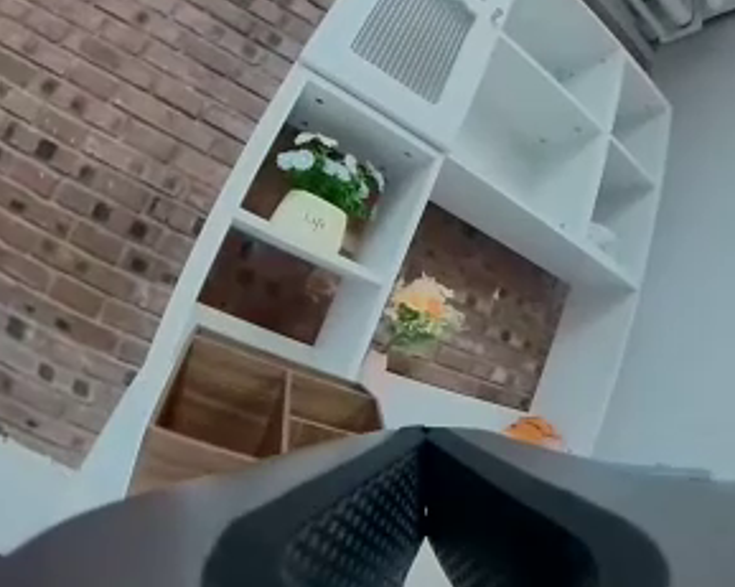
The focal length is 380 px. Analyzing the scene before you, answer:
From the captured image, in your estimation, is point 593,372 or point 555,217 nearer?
point 555,217

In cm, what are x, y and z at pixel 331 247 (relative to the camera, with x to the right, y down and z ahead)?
(-6.0, -7.6, 64.1)

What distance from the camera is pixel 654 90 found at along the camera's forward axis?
0.892 meters

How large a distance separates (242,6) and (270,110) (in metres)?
0.493

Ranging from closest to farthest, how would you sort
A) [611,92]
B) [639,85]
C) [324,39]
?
[324,39] < [611,92] < [639,85]

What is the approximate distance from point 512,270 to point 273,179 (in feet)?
2.570

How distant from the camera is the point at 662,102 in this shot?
0.921 m

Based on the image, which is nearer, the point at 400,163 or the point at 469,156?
the point at 400,163

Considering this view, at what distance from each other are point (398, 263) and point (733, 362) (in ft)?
3.567

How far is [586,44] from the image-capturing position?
85.9cm

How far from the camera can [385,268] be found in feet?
2.140

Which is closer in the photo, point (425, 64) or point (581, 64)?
point (425, 64)

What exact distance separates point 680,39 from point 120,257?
94.34 inches

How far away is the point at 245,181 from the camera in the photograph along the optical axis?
21.10 inches

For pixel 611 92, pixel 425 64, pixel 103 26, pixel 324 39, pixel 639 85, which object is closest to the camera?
pixel 324 39

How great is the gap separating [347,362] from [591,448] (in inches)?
28.56

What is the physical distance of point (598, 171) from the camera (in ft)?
2.663

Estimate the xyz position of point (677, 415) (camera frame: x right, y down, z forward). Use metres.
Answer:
(0.945, 0.414, 0.957)

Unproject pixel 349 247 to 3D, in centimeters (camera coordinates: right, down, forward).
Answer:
(-3.7, -9.3, 78.5)

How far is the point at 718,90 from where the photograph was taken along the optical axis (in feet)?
3.457

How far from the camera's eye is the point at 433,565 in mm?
326

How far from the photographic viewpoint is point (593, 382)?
943 mm

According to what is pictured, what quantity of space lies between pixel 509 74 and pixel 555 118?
18.4 cm
